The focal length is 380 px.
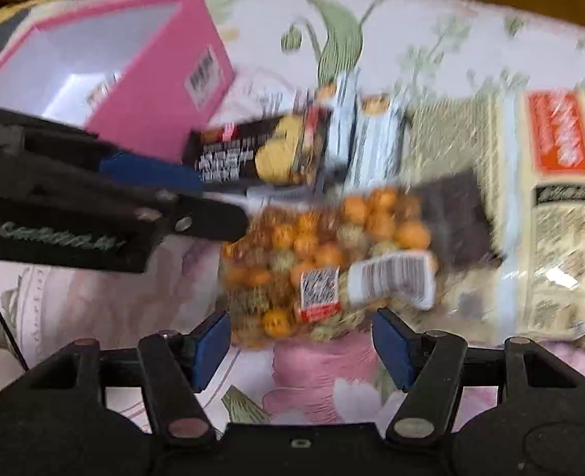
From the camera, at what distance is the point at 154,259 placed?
287 millimetres

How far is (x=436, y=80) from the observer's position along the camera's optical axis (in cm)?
29.9

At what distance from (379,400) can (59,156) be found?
0.22 meters

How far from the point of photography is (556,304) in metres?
0.15

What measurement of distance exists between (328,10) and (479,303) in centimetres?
36.4

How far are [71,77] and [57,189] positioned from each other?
1.571 feet

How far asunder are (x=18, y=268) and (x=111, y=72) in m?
0.27

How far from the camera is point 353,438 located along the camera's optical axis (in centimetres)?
5.7

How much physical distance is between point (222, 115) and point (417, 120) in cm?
18.2

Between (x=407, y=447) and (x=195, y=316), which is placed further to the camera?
(x=195, y=316)

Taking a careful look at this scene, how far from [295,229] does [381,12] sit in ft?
0.96

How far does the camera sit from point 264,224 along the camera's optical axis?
247 mm

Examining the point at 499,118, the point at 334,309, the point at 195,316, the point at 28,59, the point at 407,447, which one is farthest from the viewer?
the point at 28,59

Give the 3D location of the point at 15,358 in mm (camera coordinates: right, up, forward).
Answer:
(-267, -116, 284)

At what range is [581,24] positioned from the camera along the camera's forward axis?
2.885 feet

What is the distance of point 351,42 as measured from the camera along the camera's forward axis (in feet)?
1.14

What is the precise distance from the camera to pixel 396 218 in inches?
7.84

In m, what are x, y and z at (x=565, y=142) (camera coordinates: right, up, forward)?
(0.159, 0.055, 0.176)

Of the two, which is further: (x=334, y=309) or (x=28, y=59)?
(x=28, y=59)

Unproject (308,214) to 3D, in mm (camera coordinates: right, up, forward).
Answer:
(10, 15, 235)

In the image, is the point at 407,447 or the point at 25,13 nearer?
the point at 407,447

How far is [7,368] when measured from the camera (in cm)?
27.1

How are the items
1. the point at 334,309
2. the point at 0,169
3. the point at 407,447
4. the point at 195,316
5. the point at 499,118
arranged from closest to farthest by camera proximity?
the point at 407,447, the point at 0,169, the point at 334,309, the point at 499,118, the point at 195,316
